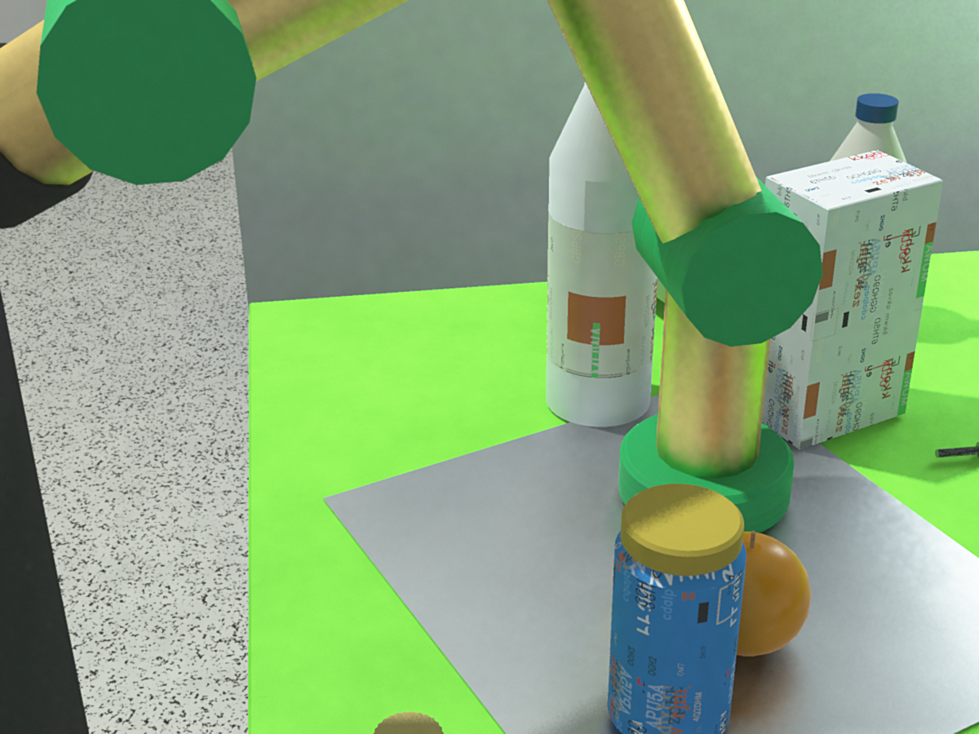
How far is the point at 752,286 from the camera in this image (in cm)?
80.9

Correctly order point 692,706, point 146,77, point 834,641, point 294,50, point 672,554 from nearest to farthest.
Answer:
1. point 146,77
2. point 294,50
3. point 672,554
4. point 692,706
5. point 834,641

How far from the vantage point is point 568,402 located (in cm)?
100.7

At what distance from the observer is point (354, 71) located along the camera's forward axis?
1.29 metres

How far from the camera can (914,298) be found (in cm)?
96.7

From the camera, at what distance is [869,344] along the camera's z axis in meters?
0.97

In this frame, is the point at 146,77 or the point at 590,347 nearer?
the point at 146,77

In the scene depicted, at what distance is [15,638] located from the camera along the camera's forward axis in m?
1.11

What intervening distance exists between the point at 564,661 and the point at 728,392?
0.19 metres

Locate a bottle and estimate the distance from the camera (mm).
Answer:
(595, 280), 950 mm

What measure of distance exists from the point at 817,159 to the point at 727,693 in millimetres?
800

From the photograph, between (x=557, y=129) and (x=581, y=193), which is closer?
(x=581, y=193)

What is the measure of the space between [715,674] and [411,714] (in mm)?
155

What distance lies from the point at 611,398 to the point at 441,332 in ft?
0.63

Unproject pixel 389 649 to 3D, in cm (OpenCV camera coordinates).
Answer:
(-5.7, 16.0, 80.9)

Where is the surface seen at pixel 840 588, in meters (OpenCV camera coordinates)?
(0.209, 0.132, 0.850)

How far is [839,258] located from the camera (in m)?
0.91

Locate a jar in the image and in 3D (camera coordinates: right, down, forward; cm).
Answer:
(675, 611), at (8.9, 11.7, 68.2)

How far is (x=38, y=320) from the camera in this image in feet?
9.40
